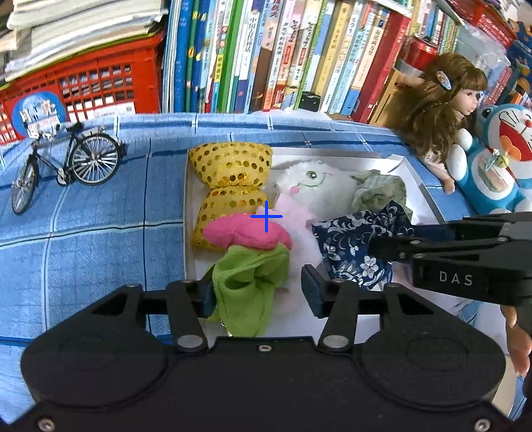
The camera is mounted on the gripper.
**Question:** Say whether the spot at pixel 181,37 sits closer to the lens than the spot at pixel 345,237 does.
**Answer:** No.

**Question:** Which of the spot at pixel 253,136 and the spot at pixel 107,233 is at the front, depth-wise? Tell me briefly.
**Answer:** The spot at pixel 107,233, it seems.

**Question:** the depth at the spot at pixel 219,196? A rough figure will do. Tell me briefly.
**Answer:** About 22 centimeters.

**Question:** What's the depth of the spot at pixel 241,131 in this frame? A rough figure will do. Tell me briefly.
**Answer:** About 33 centimeters from the camera.

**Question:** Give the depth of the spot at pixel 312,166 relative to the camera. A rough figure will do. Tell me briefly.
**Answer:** Close to 26 centimeters.

